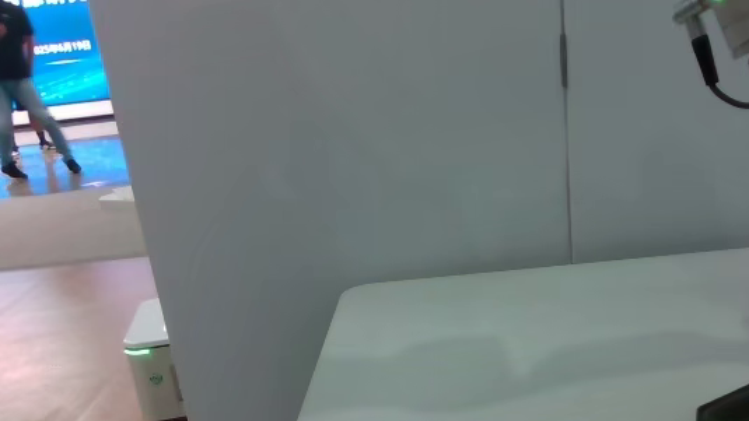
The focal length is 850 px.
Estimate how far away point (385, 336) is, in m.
0.614
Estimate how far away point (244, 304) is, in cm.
77.2
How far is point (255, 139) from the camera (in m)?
0.710
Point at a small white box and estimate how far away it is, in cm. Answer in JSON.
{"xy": [147, 348], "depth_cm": 210.4}
